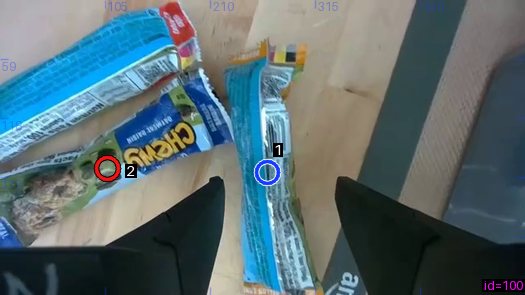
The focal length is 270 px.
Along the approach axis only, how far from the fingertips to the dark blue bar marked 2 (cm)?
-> 1.4 cm.
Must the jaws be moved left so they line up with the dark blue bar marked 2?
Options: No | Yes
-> Yes
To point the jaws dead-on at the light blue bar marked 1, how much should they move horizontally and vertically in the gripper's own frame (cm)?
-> 0.8 cm left, 0.4 cm up.
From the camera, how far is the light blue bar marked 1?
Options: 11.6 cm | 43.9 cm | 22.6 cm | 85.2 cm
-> 11.6 cm
